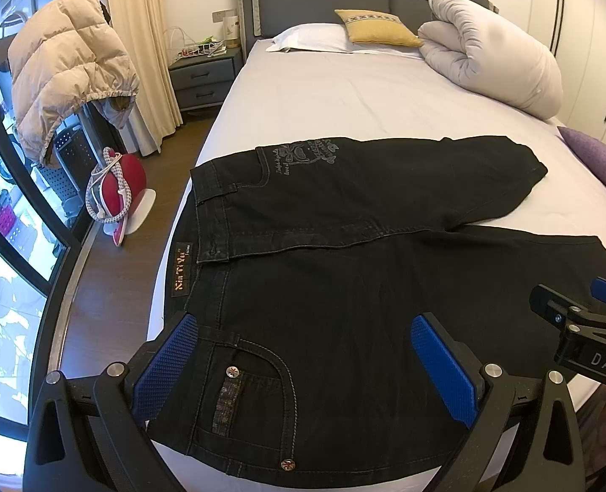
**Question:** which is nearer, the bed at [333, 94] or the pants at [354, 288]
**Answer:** the pants

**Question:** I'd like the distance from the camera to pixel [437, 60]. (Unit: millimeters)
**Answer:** 1070 mm

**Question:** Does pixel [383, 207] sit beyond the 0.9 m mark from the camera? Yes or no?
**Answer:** no

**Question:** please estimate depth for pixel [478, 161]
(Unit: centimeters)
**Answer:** 47.3 cm

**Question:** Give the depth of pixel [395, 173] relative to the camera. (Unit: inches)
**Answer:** 16.8 in

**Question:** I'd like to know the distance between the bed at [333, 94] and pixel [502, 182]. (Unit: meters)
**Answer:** 0.561 m

